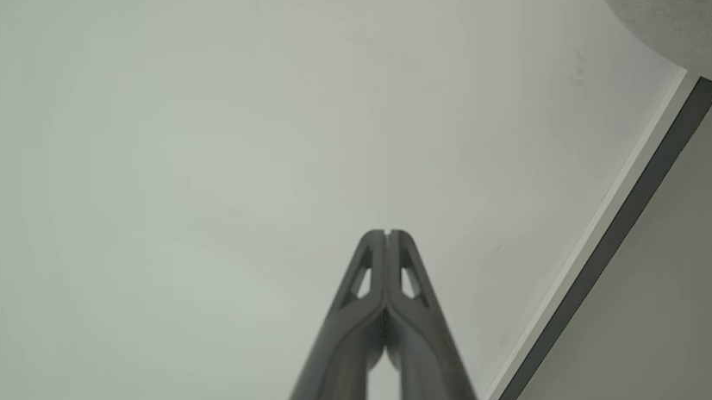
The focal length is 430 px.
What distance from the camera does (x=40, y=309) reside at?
0.696m

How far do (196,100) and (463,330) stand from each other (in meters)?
0.544

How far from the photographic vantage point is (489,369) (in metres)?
0.756

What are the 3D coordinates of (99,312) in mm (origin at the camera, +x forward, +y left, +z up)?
(699, 414, -182)

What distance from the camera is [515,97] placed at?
1.735 ft

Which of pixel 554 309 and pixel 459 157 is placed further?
pixel 554 309

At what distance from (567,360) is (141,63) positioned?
0.795 m

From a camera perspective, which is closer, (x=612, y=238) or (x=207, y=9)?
(x=207, y=9)

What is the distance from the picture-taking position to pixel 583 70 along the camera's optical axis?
1.677 feet

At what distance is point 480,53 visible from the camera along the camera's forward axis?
0.506 m

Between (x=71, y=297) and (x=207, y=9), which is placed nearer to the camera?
(x=207, y=9)

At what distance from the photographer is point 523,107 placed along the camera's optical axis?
1.751 feet

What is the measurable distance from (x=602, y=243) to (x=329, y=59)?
1.600ft

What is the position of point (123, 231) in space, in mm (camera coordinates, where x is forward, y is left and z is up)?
(629, 334, -46)

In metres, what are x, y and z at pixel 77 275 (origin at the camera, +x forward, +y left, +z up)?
(0.665, 0.425, -0.116)

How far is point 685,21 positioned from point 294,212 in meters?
0.486

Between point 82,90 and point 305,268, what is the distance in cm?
36.7

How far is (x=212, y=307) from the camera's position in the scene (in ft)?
2.275

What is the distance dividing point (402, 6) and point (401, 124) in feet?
0.455

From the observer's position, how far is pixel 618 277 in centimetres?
63.8

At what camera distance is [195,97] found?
540 mm
